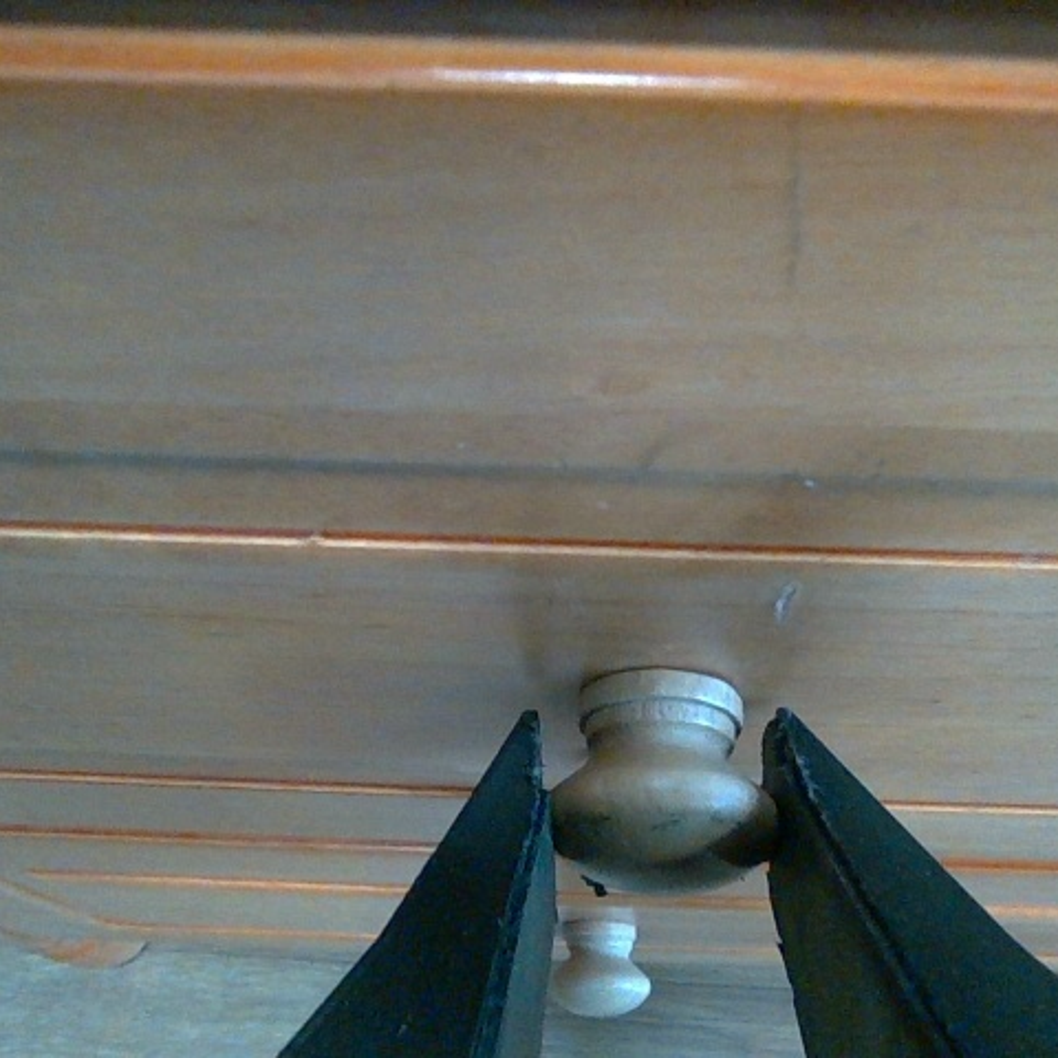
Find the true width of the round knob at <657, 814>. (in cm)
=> 1.8
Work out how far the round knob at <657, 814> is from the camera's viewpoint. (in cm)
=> 8.1
